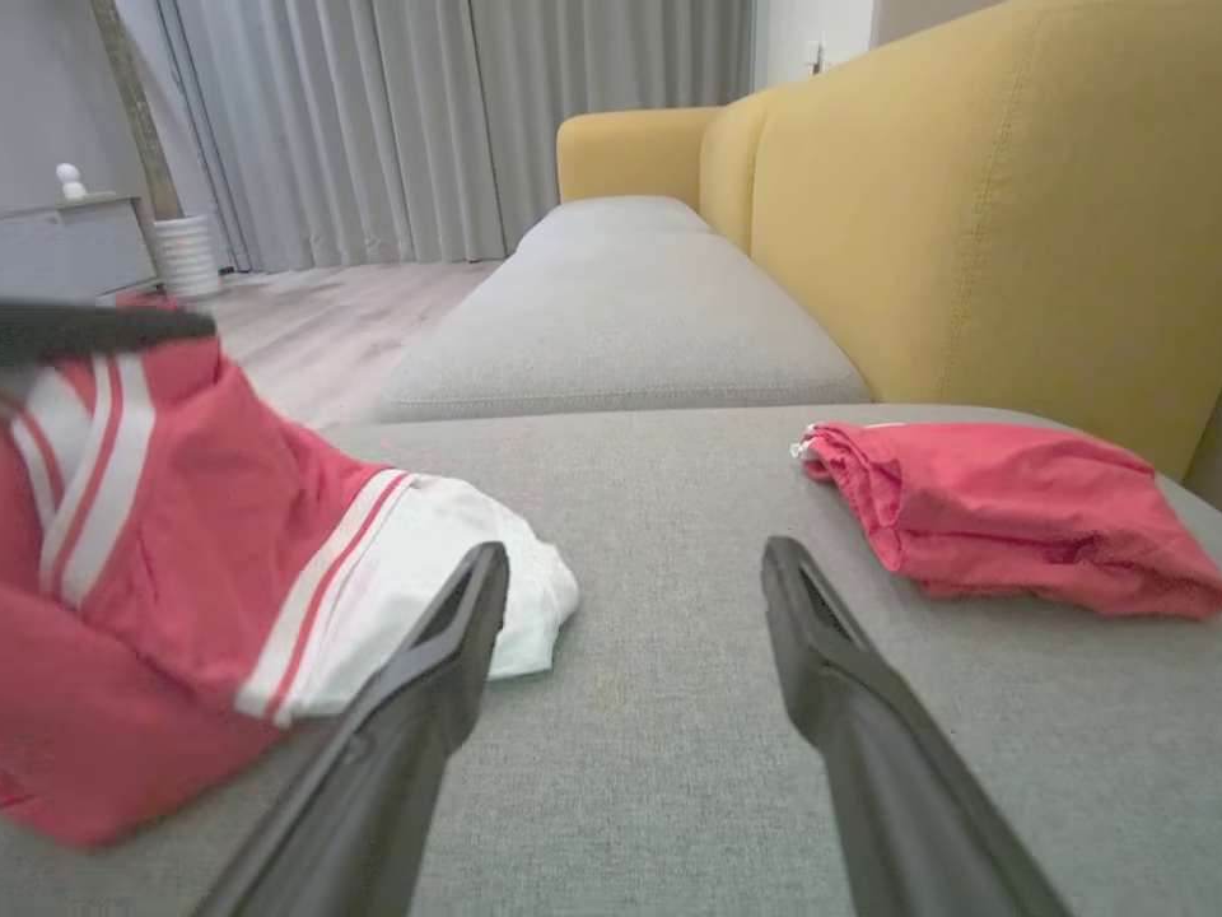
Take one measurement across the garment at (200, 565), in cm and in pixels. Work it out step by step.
Real size ≈ 14.4 cm
Edges: (117, 355), (270, 742)
Size in pixels = √((270 − 117)² + (742 − 355)²) = 416 px
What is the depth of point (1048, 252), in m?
0.53
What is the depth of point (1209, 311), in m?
0.55
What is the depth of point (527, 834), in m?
0.19
